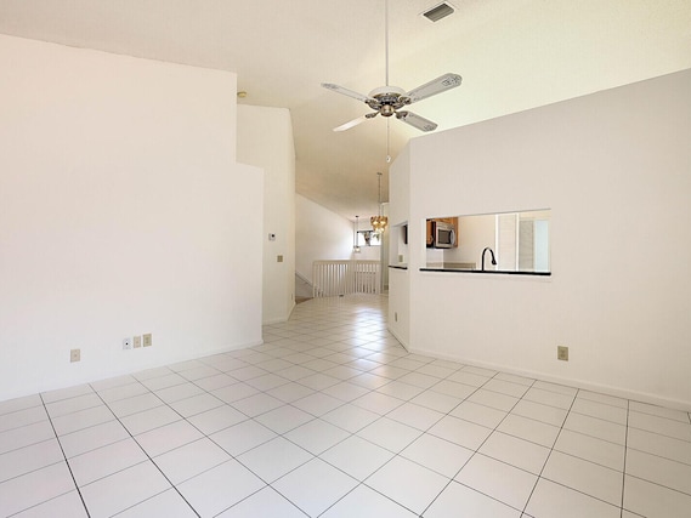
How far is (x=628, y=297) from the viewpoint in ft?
9.45

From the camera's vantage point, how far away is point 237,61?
13.2ft

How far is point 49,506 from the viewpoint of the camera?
1573 millimetres

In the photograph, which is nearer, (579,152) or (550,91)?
(579,152)

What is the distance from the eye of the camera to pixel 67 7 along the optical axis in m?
2.78

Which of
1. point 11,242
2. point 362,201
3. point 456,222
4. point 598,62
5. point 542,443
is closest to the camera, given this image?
point 542,443

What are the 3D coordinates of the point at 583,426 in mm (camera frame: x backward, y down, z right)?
(-2422, 1189, 1684)

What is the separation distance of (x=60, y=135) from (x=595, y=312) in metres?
5.12

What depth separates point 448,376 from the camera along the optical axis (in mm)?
3394

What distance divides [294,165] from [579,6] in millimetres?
6212

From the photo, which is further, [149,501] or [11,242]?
[11,242]

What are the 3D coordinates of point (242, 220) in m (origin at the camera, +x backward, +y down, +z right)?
(-4.31, -0.50, -1.34)

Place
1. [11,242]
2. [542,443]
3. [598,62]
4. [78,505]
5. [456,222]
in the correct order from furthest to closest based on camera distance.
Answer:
[456,222], [598,62], [11,242], [542,443], [78,505]

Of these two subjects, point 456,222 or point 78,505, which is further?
point 456,222

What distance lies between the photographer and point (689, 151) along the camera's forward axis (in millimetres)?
2645

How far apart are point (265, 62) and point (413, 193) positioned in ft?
8.09

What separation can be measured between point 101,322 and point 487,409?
361 cm

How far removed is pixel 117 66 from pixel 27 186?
1.50m

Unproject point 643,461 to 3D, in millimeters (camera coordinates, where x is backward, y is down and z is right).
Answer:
(-2012, 1189, 1741)

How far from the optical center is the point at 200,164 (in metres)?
3.92

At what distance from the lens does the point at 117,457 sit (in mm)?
1980

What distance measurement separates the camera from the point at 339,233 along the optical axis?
13.4 metres

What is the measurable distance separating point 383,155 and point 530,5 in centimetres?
421
